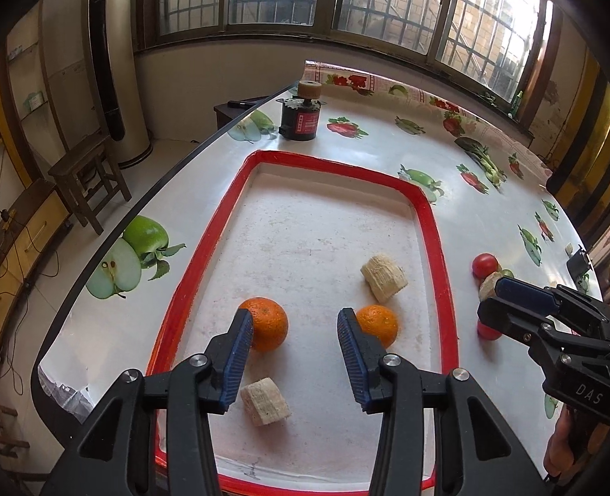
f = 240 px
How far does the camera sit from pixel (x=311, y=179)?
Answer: 275 millimeters
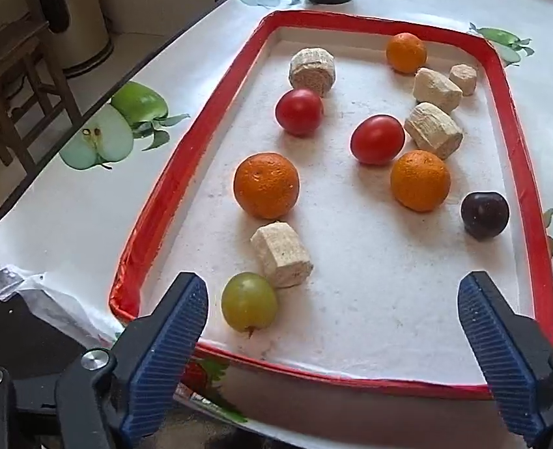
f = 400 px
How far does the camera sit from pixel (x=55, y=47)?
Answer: 1636 millimeters
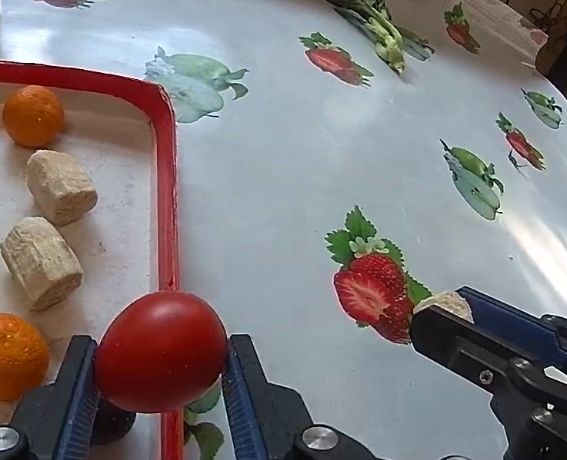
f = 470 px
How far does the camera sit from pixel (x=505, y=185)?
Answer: 441 millimeters
